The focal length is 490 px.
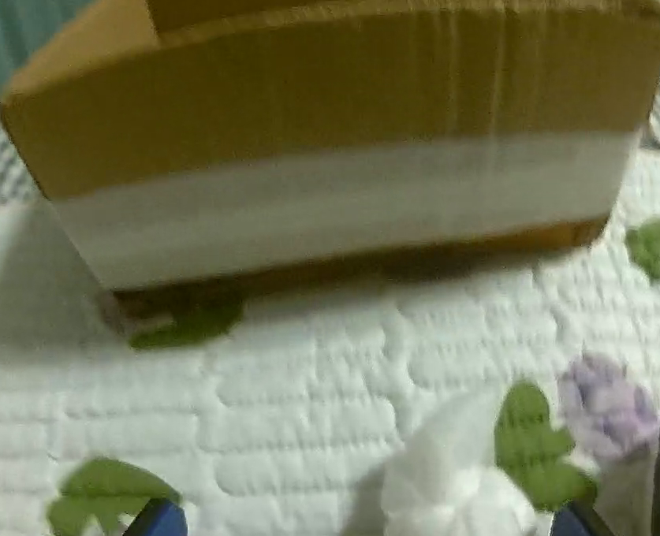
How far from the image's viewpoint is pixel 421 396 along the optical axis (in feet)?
0.496

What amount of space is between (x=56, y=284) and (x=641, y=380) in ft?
0.831

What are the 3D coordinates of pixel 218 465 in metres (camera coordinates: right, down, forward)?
(-0.037, 0.061, 0.142)

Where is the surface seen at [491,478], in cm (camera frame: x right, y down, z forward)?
(4.3, 5.5, 11.5)

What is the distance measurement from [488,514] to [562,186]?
0.117 meters

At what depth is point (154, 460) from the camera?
0.145 m

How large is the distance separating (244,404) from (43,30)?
5.498ft

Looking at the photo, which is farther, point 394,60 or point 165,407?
point 165,407

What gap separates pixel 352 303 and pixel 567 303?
0.084m

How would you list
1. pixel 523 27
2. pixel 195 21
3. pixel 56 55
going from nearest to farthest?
pixel 523 27, pixel 56 55, pixel 195 21

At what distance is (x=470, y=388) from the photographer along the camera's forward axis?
0.494ft

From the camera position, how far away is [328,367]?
0.535 ft

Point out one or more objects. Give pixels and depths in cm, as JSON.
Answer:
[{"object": "quilt", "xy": [291, 441], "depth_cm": 14.6}, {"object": "cardboard box", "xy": [338, 102], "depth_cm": 13.0}]

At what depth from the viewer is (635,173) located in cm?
23.7

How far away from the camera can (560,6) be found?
112 mm

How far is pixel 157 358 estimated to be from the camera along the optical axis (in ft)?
0.570

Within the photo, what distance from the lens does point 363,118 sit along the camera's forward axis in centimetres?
13.5

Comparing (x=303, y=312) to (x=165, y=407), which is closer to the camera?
(x=165, y=407)
